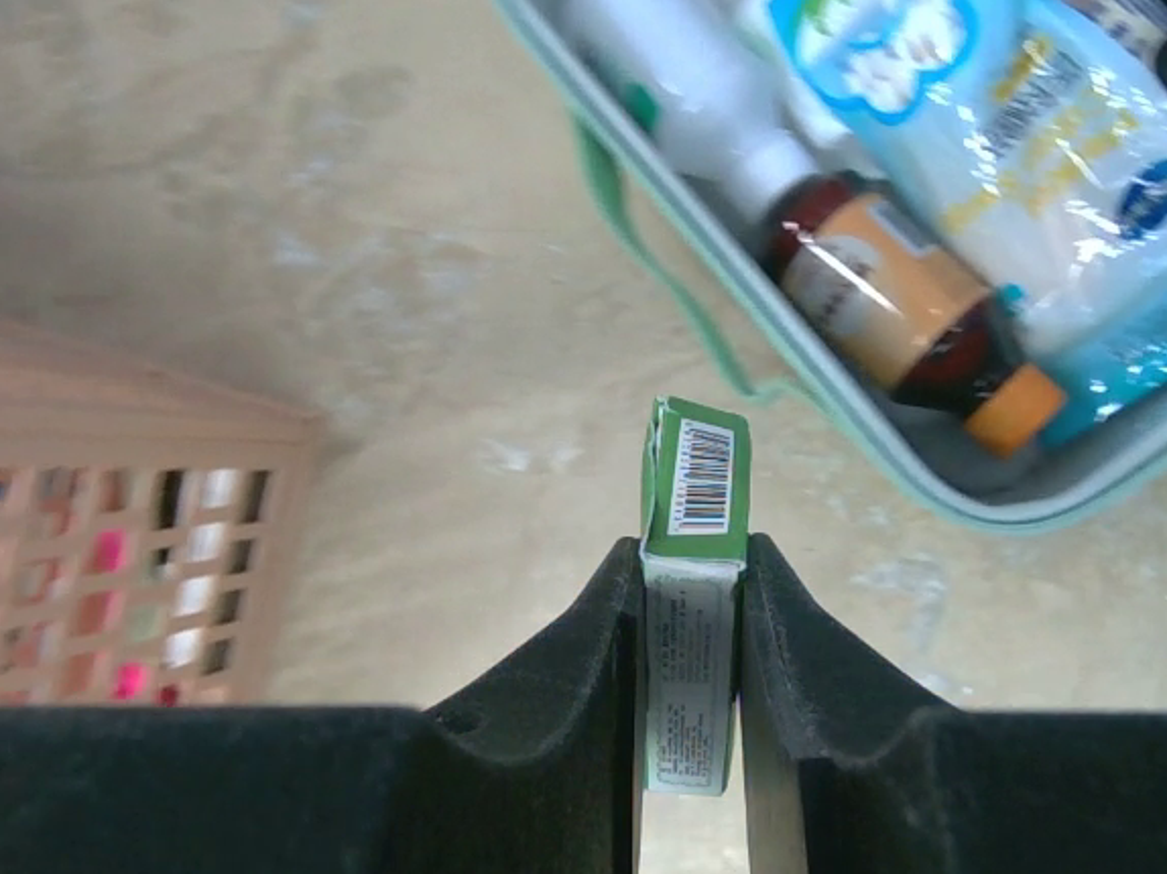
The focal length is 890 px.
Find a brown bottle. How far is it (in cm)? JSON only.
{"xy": [893, 299], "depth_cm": 26.0}
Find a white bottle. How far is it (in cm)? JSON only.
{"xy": [671, 61], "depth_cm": 27.9}
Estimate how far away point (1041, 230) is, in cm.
26.4
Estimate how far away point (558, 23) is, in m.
0.280
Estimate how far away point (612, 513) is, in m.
0.335
